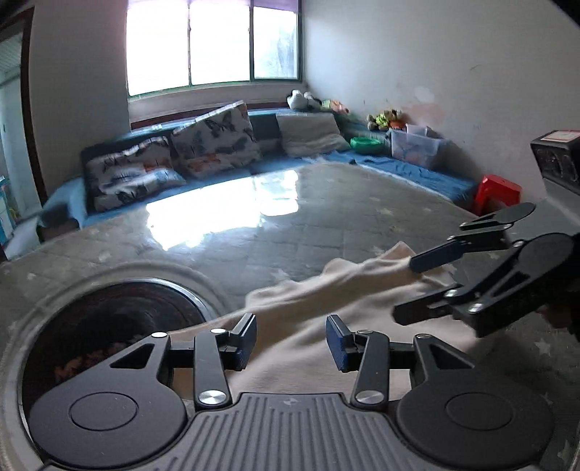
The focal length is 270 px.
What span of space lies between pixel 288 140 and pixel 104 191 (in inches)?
55.71

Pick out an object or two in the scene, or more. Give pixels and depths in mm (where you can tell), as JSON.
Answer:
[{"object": "cloth", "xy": [326, 312]}, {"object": "table", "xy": [218, 232], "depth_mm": 358}]

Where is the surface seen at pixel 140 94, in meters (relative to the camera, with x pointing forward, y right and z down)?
(1.851, -1.396, -1.503)

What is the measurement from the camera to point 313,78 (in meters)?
2.486

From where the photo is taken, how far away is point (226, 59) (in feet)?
6.932

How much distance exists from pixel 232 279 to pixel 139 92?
101.87 inches

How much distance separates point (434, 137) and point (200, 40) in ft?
7.563

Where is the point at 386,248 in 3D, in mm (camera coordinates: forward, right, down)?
(321, 119, -10)

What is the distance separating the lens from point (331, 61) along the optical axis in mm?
2196

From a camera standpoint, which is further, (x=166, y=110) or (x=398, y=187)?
(x=166, y=110)

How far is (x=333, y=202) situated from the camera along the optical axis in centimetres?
44.1

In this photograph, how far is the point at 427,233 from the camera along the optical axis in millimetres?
356

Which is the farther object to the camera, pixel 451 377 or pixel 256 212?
pixel 256 212

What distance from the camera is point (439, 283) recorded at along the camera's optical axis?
10.06 inches

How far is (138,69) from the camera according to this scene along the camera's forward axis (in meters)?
1.716

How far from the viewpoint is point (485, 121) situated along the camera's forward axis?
1331 millimetres

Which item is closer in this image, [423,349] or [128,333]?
[423,349]

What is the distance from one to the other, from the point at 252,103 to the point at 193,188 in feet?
4.362
